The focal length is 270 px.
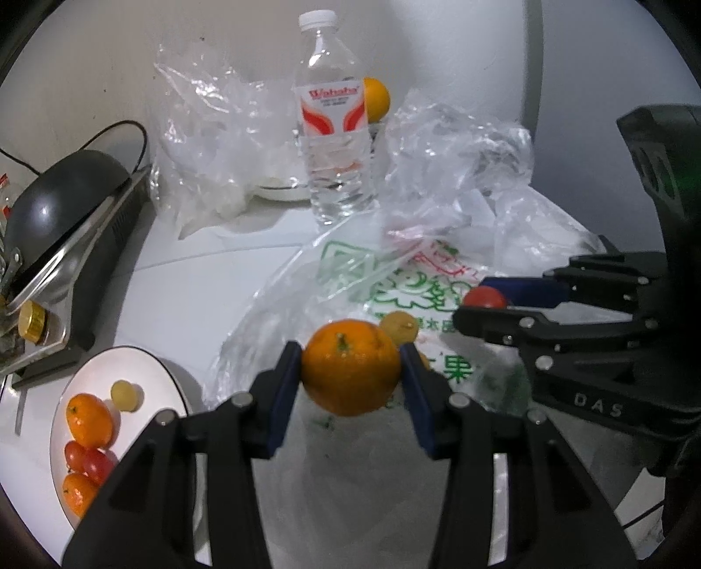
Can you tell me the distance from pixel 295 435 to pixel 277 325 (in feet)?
0.235

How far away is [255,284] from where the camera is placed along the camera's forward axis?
0.238 m

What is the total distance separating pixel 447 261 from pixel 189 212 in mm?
311

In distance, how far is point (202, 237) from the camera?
0.304 metres

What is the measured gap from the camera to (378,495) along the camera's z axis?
0.112 m

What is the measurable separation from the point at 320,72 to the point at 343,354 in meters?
0.208

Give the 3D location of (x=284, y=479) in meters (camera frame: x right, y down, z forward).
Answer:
(-0.036, 0.112, 0.120)

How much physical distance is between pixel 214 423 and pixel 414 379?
0.226 feet

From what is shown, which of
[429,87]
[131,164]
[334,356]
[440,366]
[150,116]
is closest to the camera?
[334,356]

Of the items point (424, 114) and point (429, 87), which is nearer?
point (424, 114)

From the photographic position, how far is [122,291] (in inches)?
9.70

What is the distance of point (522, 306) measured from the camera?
13.8 centimetres

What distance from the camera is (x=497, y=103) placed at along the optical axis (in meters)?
0.545

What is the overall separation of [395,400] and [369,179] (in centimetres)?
19.6

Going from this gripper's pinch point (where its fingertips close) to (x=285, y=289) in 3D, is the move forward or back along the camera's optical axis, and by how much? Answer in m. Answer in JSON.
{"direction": "forward", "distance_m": 0.049}

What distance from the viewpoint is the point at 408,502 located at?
10.8cm

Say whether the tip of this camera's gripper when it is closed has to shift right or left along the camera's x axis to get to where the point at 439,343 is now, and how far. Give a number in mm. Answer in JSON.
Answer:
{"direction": "right", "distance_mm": 66}

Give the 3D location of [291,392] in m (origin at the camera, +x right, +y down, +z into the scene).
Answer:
(-0.021, 0.041, 0.092)

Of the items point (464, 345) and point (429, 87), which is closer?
point (464, 345)

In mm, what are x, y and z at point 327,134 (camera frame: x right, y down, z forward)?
(-18, -124, 199)

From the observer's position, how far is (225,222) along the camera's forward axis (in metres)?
0.324

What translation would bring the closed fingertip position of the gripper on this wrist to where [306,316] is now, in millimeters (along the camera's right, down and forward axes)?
(-29, -11, 57)

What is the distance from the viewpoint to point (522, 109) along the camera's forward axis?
1.866 ft

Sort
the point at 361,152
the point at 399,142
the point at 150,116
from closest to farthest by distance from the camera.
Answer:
the point at 399,142, the point at 361,152, the point at 150,116

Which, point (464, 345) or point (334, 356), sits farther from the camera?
point (464, 345)

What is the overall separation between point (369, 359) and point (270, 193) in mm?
275

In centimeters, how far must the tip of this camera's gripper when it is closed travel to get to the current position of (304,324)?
6.3
